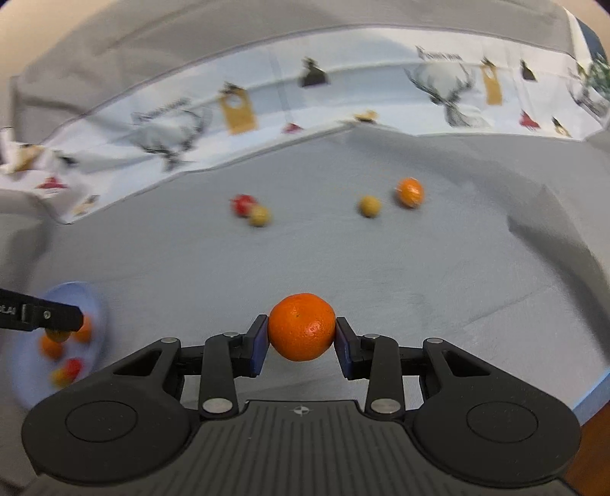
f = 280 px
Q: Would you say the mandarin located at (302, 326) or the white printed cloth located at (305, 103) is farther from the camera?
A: The white printed cloth
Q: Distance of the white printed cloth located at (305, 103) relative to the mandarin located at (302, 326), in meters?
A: Around 0.528 meters
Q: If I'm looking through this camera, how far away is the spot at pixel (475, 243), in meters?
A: Around 0.292 meters
